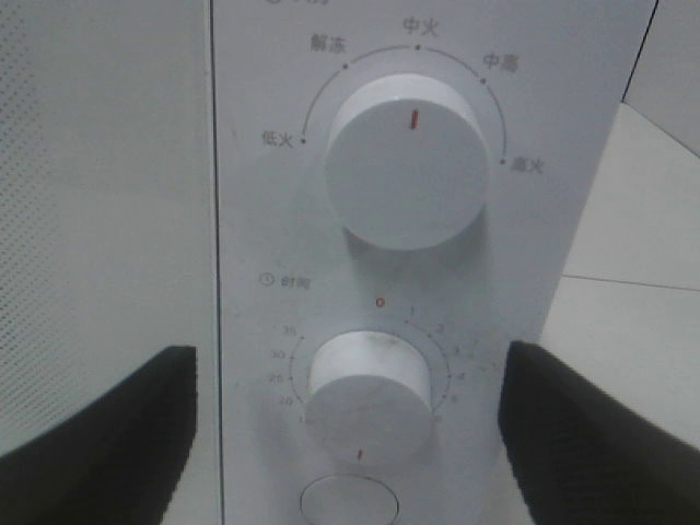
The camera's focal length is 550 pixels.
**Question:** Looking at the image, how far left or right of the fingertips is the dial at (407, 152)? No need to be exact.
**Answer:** Right: 12 mm.

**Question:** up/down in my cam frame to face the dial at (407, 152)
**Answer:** Up.

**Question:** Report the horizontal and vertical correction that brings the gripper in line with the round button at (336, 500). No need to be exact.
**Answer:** Left: 4 mm, then down: 83 mm.

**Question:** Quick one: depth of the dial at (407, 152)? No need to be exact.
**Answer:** 115 mm.

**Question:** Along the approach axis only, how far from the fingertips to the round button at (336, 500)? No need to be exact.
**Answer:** 49 mm.

